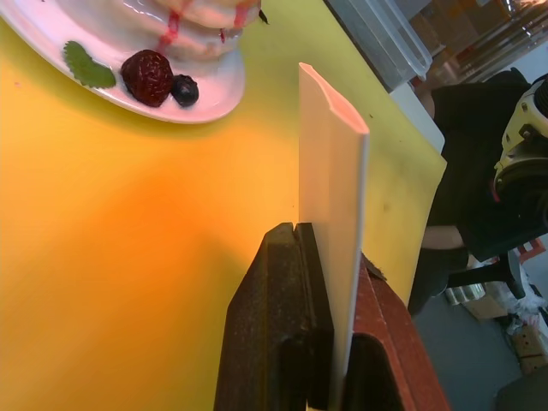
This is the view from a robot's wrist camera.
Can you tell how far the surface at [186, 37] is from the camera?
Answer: 12.1 cm
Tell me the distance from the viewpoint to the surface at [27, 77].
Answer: 10.7 cm
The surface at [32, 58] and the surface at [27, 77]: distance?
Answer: 0.9 cm
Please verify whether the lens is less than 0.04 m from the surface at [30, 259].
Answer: no
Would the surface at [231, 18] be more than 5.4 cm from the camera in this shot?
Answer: yes
